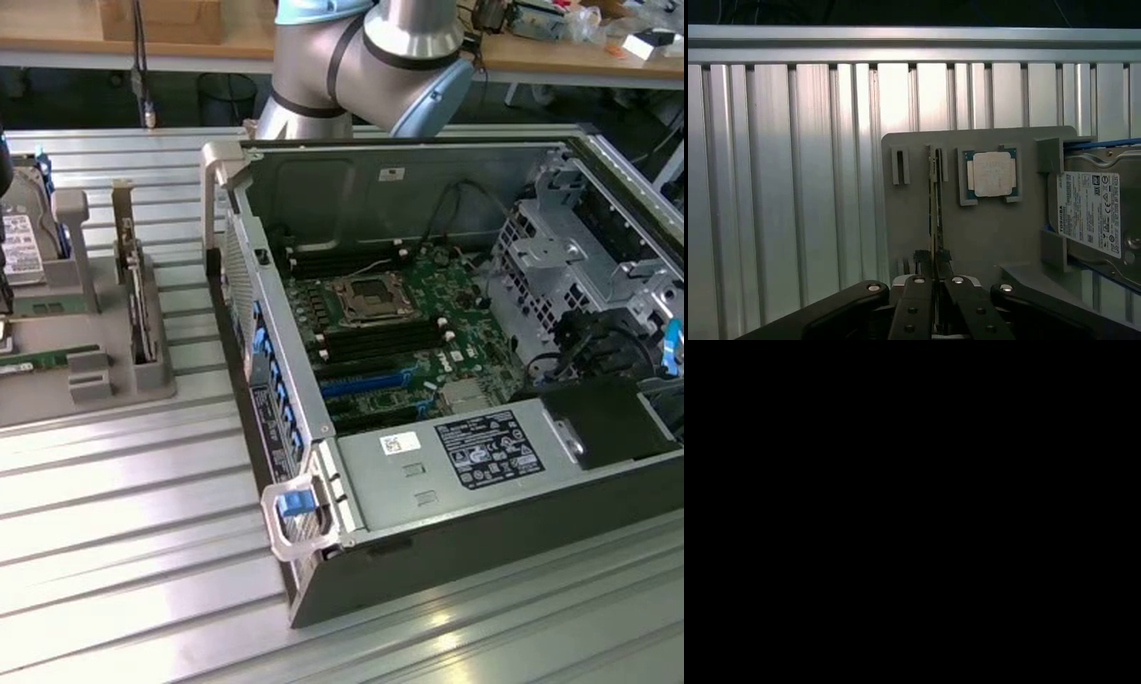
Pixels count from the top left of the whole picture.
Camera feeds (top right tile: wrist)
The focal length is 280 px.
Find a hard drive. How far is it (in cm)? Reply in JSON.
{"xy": [1091, 213], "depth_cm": 22.3}
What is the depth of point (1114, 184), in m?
0.198
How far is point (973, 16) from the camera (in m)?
1.149
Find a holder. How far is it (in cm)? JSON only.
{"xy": [985, 241], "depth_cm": 28.6}
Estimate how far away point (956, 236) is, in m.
0.282
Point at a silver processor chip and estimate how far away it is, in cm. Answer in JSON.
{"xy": [992, 174], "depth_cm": 27.2}
